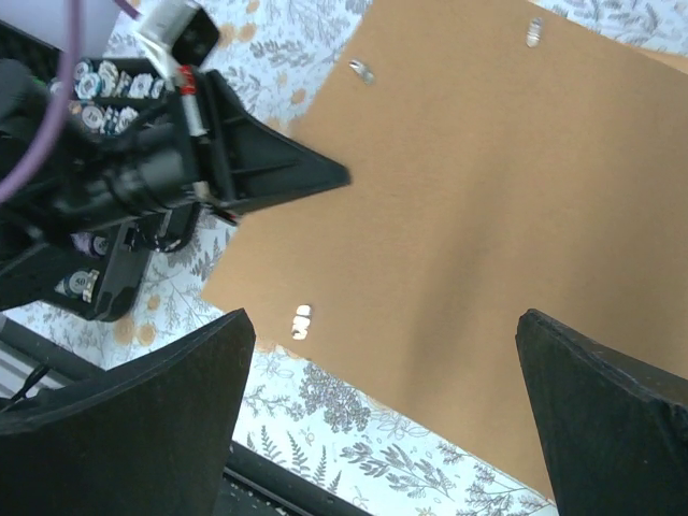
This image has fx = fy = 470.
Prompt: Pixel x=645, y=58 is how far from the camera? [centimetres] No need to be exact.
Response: It's 31 cm away.

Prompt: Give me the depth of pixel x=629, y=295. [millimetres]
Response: About 284 mm.

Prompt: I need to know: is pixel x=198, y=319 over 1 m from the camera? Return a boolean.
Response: False

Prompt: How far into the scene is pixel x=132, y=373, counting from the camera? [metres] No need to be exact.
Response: That's 0.10 m.

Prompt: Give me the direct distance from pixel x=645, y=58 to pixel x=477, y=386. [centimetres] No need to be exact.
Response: I get 26 cm.

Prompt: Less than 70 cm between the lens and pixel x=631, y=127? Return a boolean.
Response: True

